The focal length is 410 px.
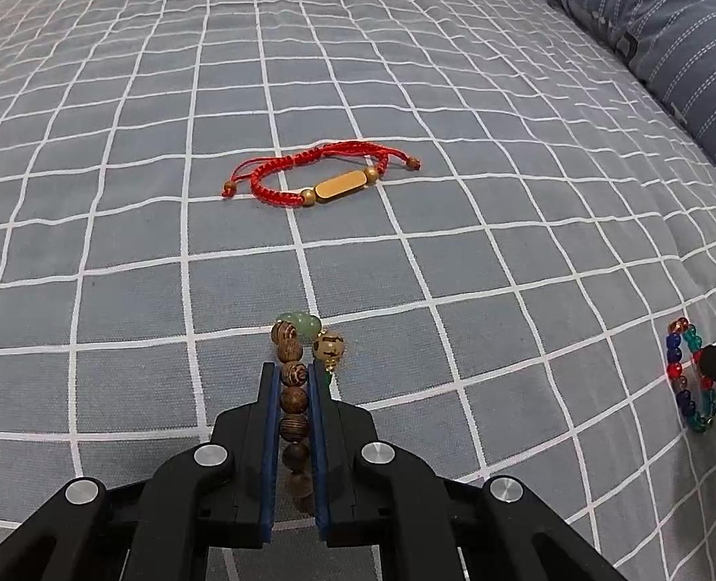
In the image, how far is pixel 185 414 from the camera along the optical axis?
0.439 ft

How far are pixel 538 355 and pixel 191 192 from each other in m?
0.184

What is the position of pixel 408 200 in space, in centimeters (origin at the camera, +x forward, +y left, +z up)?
(21.2, -2.7, 4.6)

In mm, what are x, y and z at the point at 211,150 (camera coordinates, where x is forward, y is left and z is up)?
(209, 79, 78)

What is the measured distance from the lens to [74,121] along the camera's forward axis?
8.12 inches

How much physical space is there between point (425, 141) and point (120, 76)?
0.227 meters

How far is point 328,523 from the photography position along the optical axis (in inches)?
2.50

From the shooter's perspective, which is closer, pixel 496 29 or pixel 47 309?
pixel 47 309

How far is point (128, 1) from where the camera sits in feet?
1.076

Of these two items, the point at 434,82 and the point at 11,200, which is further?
the point at 434,82

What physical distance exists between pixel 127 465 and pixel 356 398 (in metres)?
0.088

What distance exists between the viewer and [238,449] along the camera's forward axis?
0.077 meters

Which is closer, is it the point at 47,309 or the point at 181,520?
the point at 181,520

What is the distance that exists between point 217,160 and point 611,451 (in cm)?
25.3

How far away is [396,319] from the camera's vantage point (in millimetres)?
172

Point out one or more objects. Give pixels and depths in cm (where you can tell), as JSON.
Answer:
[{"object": "grey checked bedspread", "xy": [92, 106], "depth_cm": 21.7}, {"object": "wooden bead bracelet", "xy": [287, 347]}, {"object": "coloured bracelet", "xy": [674, 367]}, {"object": "red cord bracelet", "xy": [274, 188]}]

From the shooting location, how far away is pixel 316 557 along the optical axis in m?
0.120

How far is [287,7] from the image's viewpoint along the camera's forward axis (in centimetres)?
34.9
